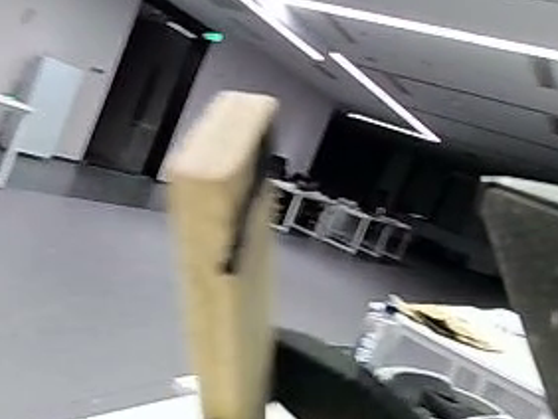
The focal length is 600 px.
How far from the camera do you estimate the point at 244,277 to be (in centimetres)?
16.6

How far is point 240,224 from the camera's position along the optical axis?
0.15m

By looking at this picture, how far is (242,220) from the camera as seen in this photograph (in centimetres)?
15.4

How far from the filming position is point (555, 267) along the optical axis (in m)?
0.08

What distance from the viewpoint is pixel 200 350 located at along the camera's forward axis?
6.75 inches
